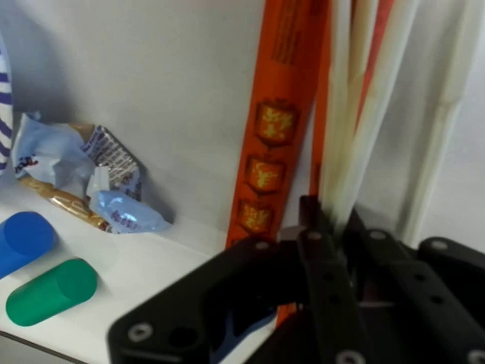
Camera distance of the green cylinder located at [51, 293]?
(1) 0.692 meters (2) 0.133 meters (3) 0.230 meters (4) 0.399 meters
(3)
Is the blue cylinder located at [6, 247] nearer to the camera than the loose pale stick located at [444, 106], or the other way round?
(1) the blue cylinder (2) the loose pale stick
(2)
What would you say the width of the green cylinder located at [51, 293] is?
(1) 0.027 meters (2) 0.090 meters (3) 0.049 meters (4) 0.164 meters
(1)
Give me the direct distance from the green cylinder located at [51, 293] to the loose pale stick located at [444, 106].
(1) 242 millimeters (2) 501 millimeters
(1)
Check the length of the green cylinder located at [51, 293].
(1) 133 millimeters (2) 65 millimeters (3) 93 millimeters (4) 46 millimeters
(2)
